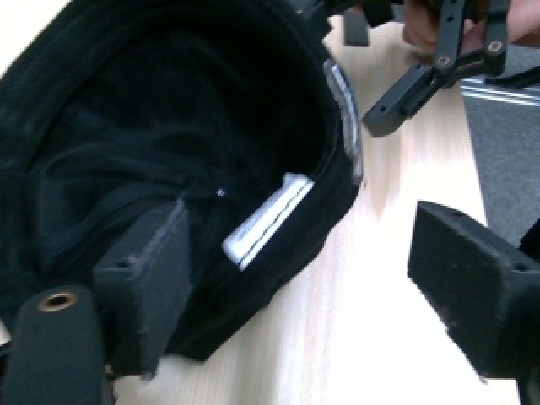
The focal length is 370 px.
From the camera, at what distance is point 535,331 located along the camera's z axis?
66 mm

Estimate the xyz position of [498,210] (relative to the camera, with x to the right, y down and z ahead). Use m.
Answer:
(0.625, 0.021, 1.000)

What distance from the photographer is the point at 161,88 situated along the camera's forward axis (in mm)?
206

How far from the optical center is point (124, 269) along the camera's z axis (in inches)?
2.64

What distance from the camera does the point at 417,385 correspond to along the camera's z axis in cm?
17.9

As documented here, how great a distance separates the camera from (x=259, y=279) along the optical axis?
0.489 ft

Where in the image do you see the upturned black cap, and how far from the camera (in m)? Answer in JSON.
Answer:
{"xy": [156, 161], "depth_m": 0.211}

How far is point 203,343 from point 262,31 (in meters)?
0.153

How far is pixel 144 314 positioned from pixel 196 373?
12.6 centimetres

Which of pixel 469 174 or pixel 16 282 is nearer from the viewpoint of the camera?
pixel 16 282

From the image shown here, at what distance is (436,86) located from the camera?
19.1 cm

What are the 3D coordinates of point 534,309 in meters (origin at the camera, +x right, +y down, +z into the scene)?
(0.048, 0.020, 0.066)

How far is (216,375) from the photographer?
0.178 metres

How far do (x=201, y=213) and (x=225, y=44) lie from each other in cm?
9.2

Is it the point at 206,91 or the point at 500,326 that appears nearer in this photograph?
the point at 500,326

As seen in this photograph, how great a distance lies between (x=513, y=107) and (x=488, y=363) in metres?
1.397

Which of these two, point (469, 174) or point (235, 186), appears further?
point (469, 174)

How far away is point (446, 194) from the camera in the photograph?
0.237 metres

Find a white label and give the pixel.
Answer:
[270, 221]
